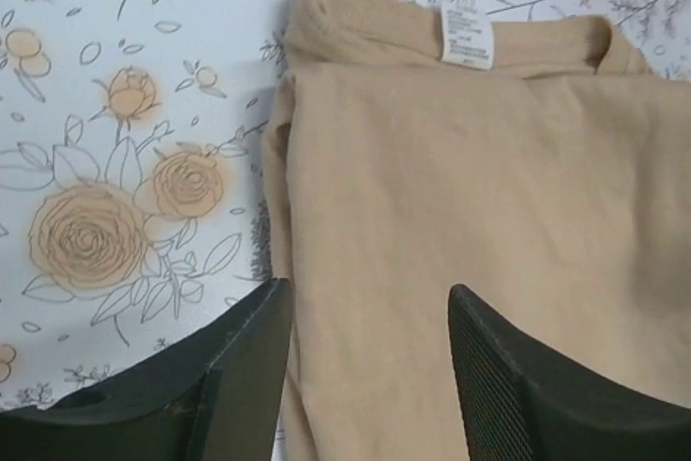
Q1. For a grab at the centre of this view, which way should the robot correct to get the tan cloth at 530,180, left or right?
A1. right

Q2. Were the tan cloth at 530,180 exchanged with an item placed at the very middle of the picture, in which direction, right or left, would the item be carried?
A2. right

